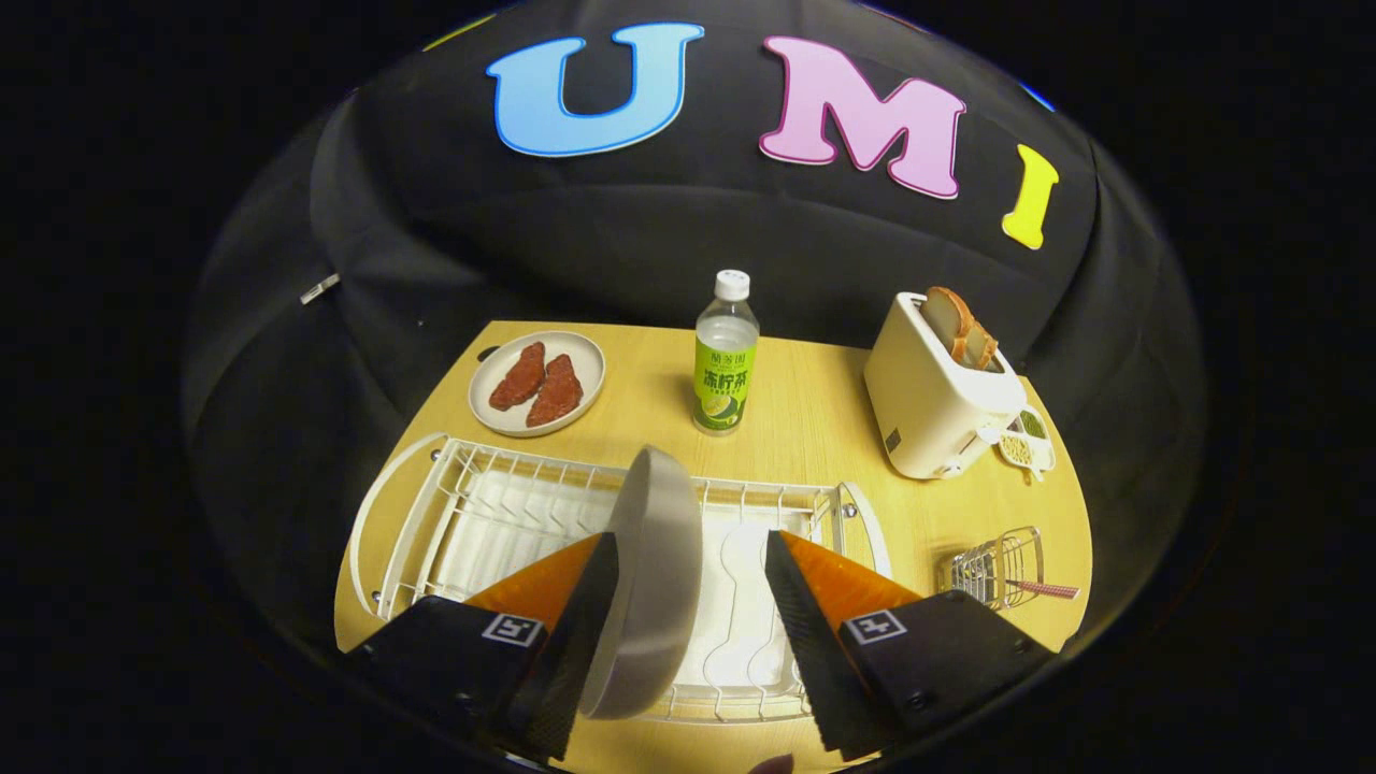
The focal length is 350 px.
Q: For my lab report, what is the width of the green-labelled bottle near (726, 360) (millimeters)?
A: 57 millimeters
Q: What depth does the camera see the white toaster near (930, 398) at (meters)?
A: 0.304 meters
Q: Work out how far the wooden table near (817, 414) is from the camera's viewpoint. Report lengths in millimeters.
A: 429 millimeters
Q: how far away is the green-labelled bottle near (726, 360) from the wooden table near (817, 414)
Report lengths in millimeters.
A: 179 millimeters
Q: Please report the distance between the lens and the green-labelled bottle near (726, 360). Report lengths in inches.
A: 12.5 inches
